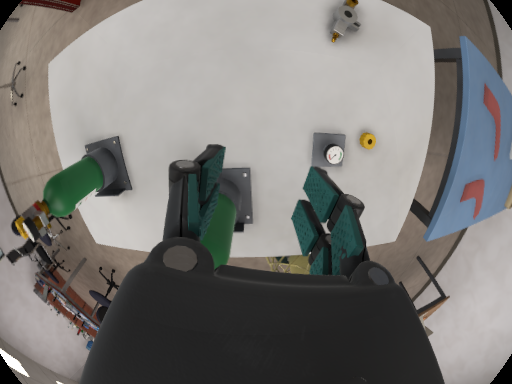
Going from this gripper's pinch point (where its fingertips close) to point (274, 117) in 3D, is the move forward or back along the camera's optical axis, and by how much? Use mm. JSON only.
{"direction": "forward", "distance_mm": 189}

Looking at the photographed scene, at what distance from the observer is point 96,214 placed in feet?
1.415

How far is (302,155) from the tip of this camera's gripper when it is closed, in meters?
0.252

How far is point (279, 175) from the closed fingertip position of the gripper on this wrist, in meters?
0.251

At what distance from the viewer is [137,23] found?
20.4cm

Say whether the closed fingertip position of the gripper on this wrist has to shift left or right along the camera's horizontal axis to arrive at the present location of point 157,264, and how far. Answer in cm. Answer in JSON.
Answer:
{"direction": "left", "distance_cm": 2.6}

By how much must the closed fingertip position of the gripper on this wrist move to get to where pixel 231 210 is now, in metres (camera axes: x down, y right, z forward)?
(0.030, -0.047, 0.183)

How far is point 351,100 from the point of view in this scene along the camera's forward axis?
0.295 m

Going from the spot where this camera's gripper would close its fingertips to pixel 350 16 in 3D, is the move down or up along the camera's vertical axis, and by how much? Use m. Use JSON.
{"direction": "up", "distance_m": 0.328}

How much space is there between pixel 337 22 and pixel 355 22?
0.155 feet

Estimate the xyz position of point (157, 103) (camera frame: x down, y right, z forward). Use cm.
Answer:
(-17.6, -19.6, 29.8)

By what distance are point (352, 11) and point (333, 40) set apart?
0.082m

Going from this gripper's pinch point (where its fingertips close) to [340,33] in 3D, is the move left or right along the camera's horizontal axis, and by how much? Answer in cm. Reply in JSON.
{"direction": "right", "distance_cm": 14.8}

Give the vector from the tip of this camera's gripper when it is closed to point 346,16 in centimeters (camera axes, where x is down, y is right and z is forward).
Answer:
(-31.8, 15.8, 6.0)

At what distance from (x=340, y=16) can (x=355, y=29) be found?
0.048 meters

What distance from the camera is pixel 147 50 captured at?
241mm

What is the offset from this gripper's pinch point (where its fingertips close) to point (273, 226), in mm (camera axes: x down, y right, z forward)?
(82, 38, 307)

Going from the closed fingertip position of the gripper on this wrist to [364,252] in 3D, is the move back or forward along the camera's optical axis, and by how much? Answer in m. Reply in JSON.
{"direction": "back", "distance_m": 0.070}

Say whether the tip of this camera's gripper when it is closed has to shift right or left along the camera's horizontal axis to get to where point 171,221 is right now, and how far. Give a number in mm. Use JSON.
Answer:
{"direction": "left", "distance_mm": 32}

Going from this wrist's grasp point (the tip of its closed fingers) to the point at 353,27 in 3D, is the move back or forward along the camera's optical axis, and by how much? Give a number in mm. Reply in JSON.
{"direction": "forward", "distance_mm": 83}
